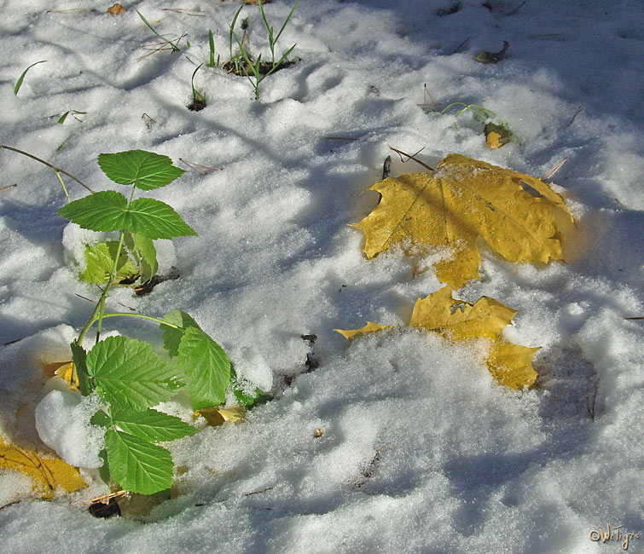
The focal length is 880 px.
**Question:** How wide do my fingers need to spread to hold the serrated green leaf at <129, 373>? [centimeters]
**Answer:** 5.5

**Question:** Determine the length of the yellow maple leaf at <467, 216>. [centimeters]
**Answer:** 16.3

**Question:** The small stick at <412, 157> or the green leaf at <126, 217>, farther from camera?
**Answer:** small stick

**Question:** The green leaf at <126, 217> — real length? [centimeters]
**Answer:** 8.7

